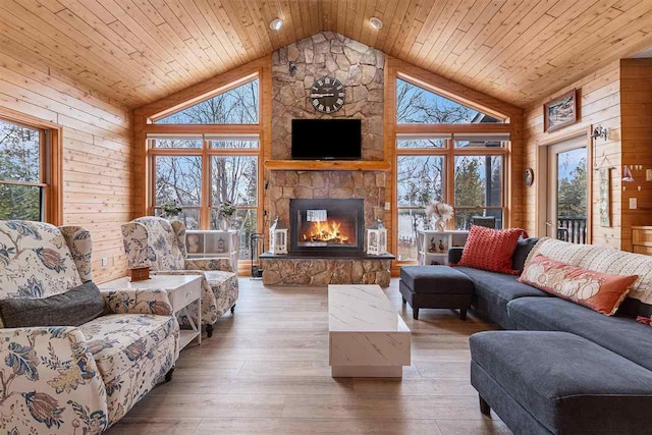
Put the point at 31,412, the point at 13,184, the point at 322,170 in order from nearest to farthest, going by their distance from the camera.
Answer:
the point at 31,412
the point at 13,184
the point at 322,170

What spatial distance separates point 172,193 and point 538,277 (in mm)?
5388

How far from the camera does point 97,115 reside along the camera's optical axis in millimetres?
4789

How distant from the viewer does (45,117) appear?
391cm

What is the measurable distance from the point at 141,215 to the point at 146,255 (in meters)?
3.18

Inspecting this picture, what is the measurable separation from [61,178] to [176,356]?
3.17m

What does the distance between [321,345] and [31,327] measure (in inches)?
74.7

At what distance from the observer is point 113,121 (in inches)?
204

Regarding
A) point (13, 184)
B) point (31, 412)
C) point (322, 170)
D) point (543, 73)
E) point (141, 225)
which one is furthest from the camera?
point (322, 170)

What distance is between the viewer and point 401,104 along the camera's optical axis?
5.84 m

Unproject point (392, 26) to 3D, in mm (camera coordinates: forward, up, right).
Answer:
(4867, 2636, 923)

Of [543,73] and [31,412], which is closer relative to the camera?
[31,412]

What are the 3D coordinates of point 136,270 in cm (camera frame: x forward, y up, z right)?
(270, -41, -146)

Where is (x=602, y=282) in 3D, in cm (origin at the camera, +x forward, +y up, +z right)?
(242, -45, 190)

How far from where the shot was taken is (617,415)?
128 centimetres

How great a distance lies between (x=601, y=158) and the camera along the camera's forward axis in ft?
13.2

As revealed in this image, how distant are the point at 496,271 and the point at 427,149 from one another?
2.67 meters

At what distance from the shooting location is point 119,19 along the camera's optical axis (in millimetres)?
3627

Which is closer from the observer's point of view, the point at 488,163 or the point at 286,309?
the point at 286,309

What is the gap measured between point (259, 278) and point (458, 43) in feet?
14.4

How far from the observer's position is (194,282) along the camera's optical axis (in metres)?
2.83

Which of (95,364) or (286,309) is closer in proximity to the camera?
(95,364)

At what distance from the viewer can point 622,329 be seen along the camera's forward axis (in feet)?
6.62
